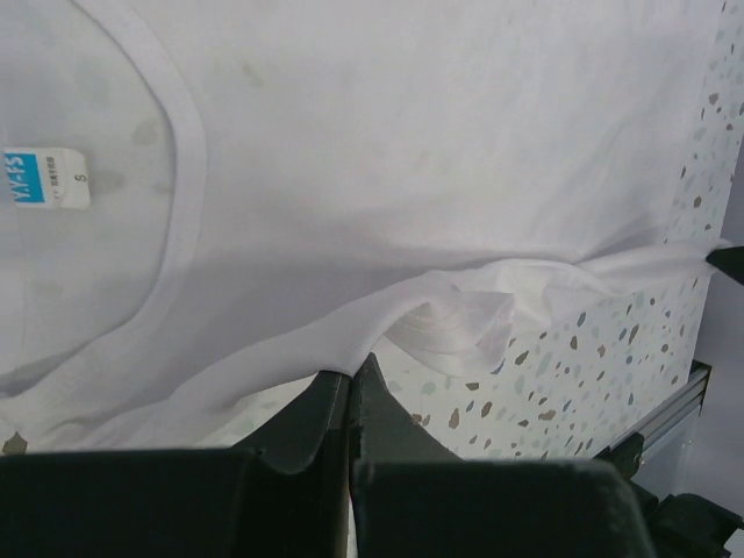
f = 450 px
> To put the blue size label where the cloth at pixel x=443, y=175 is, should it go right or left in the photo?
right
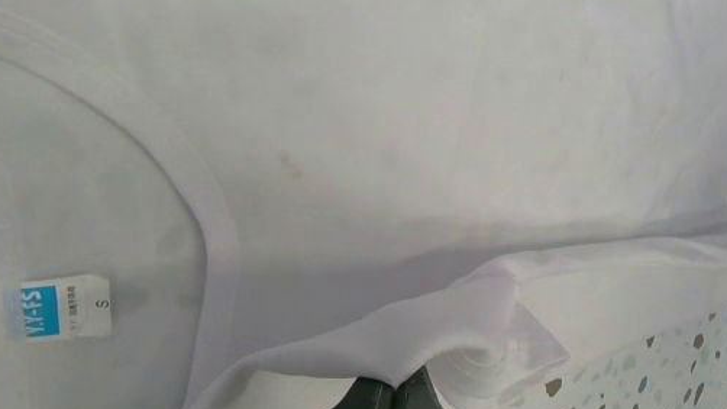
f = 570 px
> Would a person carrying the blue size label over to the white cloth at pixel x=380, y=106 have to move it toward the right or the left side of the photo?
right
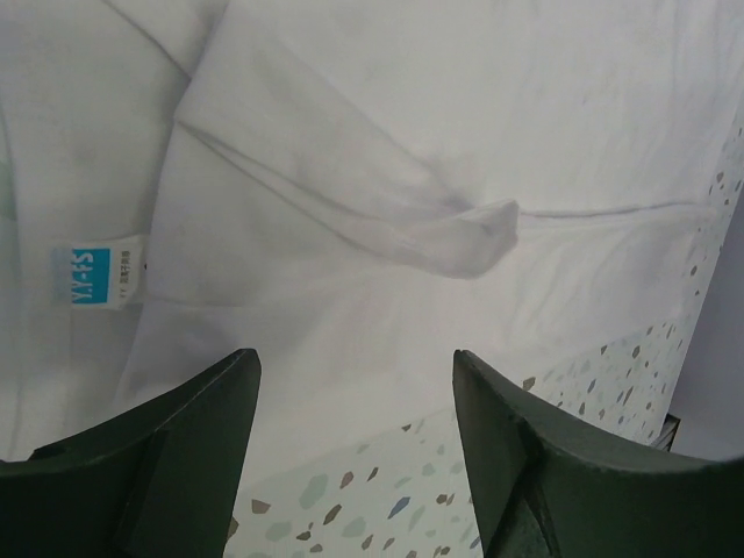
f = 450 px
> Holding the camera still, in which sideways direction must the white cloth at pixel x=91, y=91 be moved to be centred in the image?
right
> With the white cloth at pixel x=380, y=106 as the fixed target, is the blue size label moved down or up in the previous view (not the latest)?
up
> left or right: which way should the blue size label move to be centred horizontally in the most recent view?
right
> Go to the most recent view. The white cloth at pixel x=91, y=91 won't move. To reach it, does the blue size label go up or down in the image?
up
